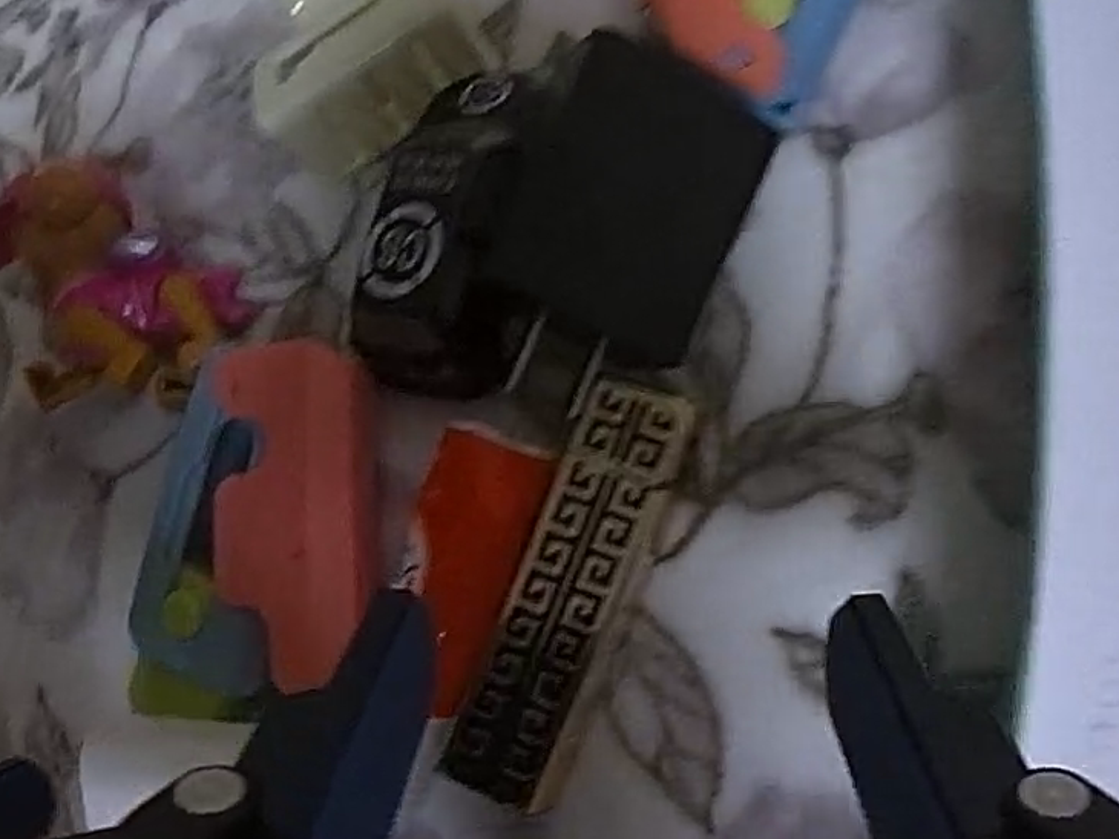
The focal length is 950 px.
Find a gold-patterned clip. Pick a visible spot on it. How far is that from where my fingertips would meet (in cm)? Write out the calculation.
Where the fingertips would meet: pixel (629, 622), depth ≈ 12.9 cm
Gold-patterned clip: pixel (575, 603), depth ≈ 16.0 cm
Forward = object depth - fingertip depth = 16.0 - 12.9 = 3.1 cm
Right of the fingertips ≈ -0.9 cm
Down from the fingertips ≈ 0.5 cm
Total distance = sqrt(forward^2 + right^2 + down^2) = sqrt(3.1^2 + (-0.9)^2 + 0.5^2) = 3.3 cm
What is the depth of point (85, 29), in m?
0.265
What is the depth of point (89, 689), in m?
0.191
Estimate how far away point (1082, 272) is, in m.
0.168
